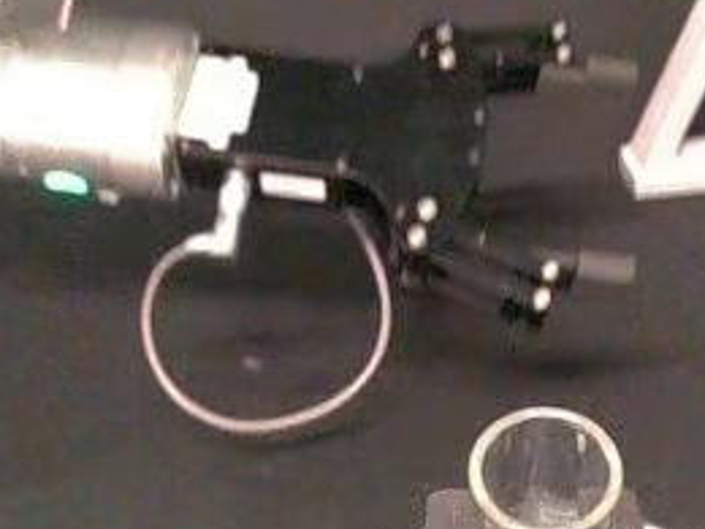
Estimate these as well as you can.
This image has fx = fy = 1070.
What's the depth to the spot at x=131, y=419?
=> Approx. 40.3 cm
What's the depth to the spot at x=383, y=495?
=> Approx. 37.8 cm
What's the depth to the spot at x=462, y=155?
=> Approx. 33.9 cm
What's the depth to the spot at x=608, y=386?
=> Approx. 41.0 cm
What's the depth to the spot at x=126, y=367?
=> Approx. 42.0 cm
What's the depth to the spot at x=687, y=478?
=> Approx. 38.1 cm
